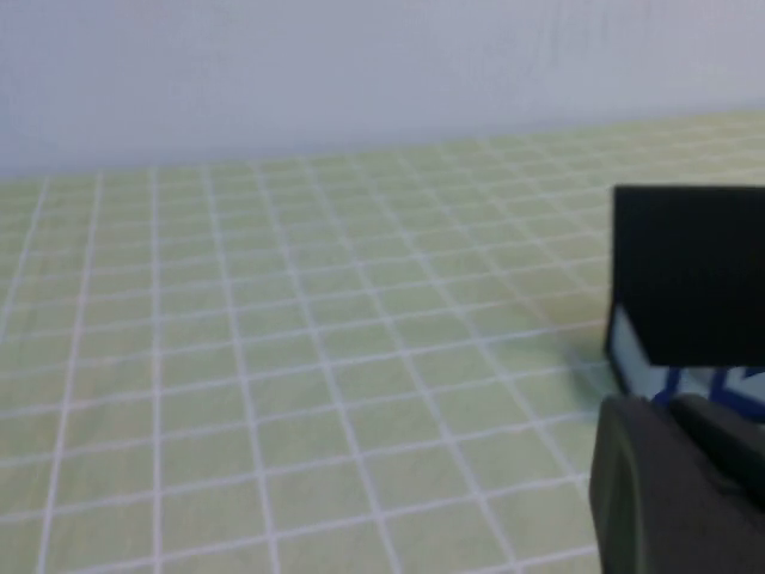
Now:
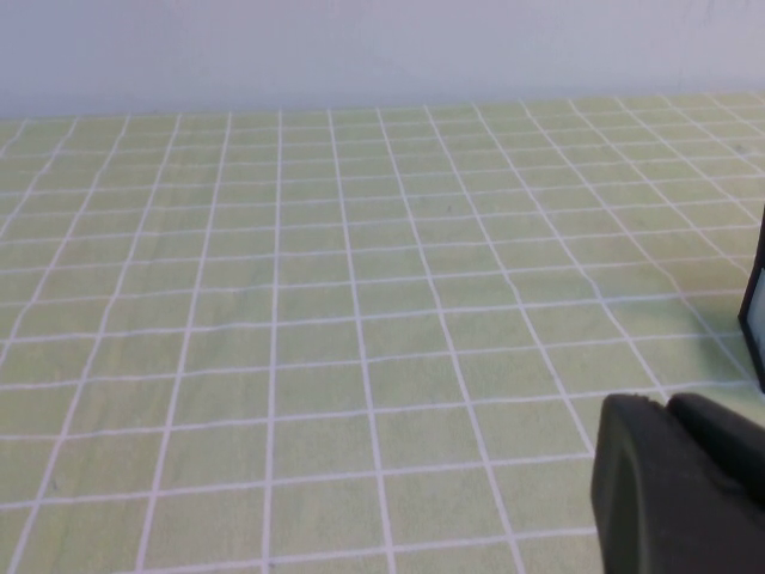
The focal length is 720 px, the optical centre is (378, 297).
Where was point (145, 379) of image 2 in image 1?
[18, 466]
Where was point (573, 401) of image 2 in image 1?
[458, 443]
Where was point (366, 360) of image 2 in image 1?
[253, 421]
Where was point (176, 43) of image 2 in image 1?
[37, 106]
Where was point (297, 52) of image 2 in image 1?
[166, 109]
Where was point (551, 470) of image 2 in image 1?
[440, 515]
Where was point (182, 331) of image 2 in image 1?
[58, 409]
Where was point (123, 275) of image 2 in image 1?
out of view
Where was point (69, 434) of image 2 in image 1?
out of view
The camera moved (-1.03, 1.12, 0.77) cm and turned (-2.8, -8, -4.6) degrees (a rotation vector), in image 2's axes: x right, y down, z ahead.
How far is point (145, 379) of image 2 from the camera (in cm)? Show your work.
Match in image 1: (18, 466)
Lens distortion: small
Without the rotation = (18, 466) rotated by (2.8, 8, 4.6) degrees = (129, 397)
Parallax in y = 397 − 379 = 18 px
Pixels from centre = 397 − 297 = 100 px
Depth = (focal length × move down − pixels from centre × move ahead) / parallax = (720 × 1.12 − 100 × 0.77) / 18 = (806.4 − 77) / 18 = 729.4 / 18 = 40.5 cm
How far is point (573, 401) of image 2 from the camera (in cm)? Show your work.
Match in image 1: (458, 443)
Lens distortion: small
Without the rotation = (458, 443) rotated by (2.8, 8, 4.6) degrees = (550, 420)
Parallax in x = 550 − 573 = -23 px
Pixels from centre = 550 − 378 = 172 px
Depth = (focal length × move right − pixels from centre × move ahead) / parallax = (720 × (-1.03) − 172 × 0.77) / (-23) = (-741.6 − 132.44) / (-23) = -874.04 / (-23) = 38.0 cm
